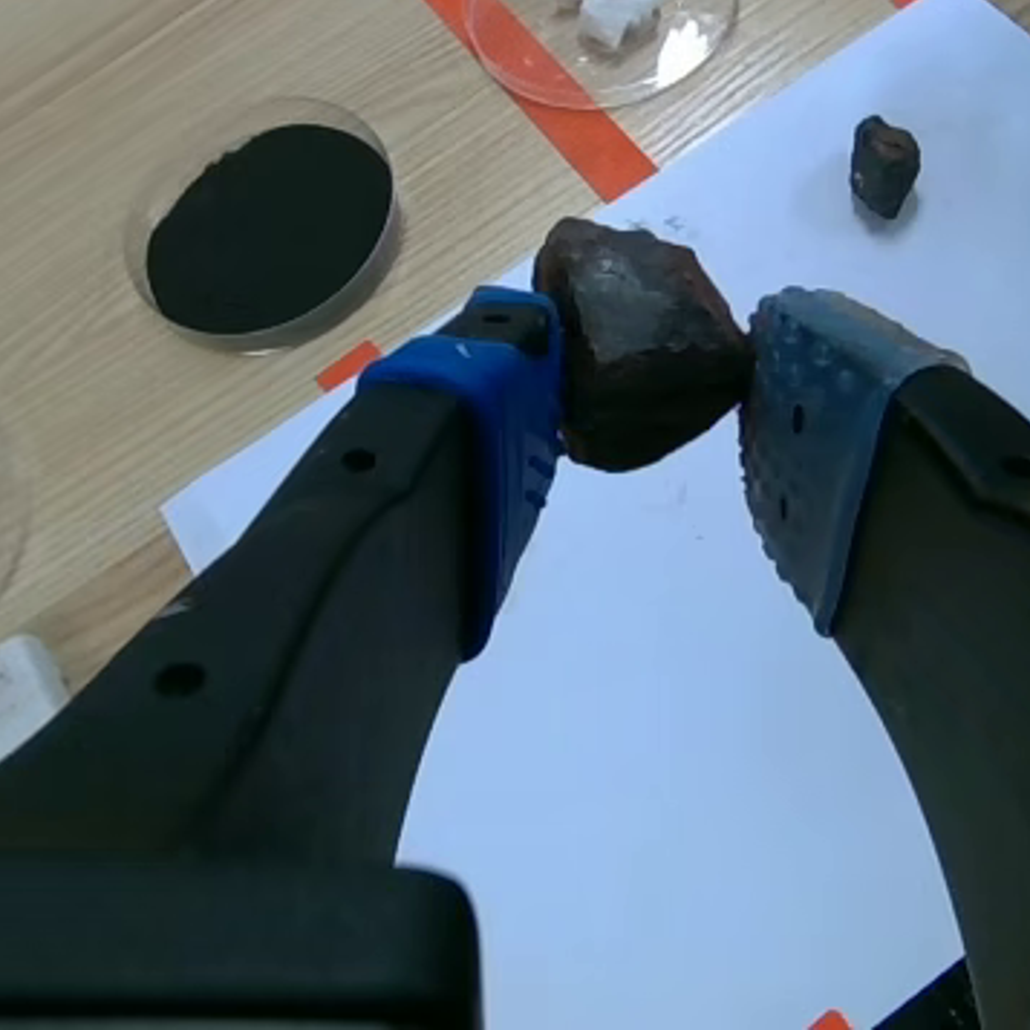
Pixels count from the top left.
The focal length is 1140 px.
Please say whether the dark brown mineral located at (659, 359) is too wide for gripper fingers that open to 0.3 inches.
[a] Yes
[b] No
a
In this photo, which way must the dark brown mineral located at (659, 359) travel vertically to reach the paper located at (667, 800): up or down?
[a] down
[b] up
a
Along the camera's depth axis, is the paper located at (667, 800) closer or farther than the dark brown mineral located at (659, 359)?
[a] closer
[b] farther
b
